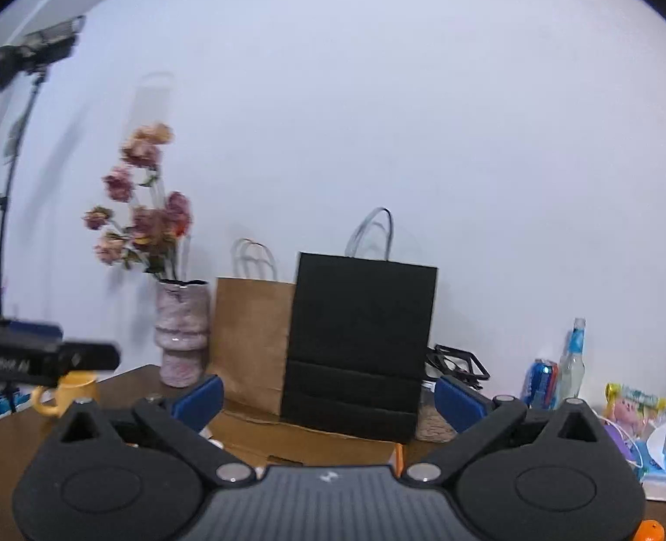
**What distance separates the point at [171, 266] from the camera?
A) 666 mm
B) 1547 mm
C) 1015 mm
D) 2359 mm**
A

**Tell me how far into the scene the point at [169, 263] sits, measured from the camera.
A) 1907 mm
B) 1133 mm
C) 3210 mm
D) 673 mm**
D

**Range to the point at [589, 424]?
A) 125 mm
B) 59 mm**
B

